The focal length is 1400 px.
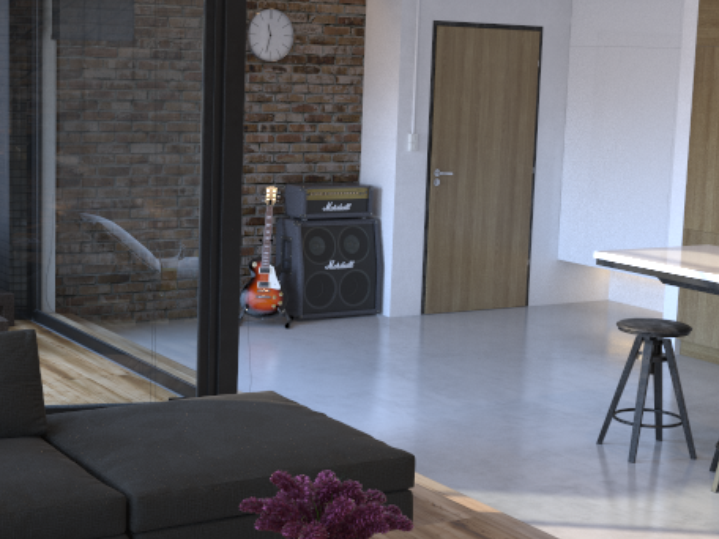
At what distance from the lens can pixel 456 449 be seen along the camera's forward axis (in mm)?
6671

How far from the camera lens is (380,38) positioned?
10027 mm

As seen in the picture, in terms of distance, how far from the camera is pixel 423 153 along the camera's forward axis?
1006 centimetres

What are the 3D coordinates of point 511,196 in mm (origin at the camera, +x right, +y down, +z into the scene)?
(1145, -552, 10533)

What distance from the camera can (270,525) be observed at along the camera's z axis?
3225 mm

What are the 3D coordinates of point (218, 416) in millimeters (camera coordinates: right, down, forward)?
(-488, 510, 4832)

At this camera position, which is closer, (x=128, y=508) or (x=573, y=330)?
(x=128, y=508)

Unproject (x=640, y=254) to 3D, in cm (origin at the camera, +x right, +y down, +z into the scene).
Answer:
(141, -8, 703)

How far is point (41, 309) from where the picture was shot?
621 cm

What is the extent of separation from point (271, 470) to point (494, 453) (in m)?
2.49

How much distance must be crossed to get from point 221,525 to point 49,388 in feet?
7.43

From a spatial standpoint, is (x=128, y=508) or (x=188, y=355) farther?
(x=188, y=355)

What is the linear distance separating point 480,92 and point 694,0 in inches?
75.5

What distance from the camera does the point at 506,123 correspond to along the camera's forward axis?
34.2 ft

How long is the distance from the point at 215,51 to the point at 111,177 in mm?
726

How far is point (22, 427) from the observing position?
15.0 ft

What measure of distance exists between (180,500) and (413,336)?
211 inches

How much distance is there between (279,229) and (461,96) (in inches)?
64.4

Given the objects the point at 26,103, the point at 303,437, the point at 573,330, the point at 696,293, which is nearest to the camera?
the point at 303,437

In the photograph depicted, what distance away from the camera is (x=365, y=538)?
330 cm

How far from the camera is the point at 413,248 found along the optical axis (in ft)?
33.2

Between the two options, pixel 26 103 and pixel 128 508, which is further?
pixel 26 103

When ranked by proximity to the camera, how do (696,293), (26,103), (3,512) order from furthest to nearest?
(696,293)
(26,103)
(3,512)
